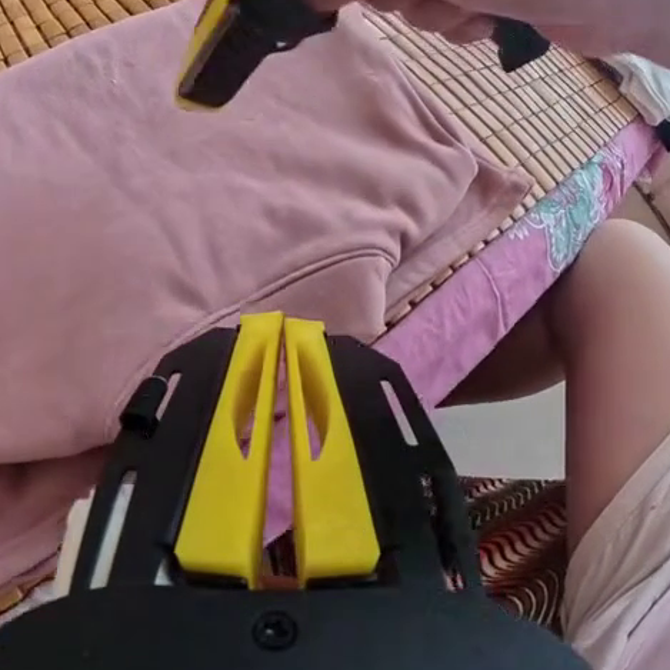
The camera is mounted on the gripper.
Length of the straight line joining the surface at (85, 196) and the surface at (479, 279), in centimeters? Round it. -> 28
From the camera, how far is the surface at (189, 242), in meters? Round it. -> 0.21
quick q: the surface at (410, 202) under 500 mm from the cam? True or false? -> true
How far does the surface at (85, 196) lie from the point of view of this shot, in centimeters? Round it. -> 19
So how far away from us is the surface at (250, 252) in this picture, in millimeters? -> 226
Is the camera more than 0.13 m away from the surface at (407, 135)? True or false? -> true
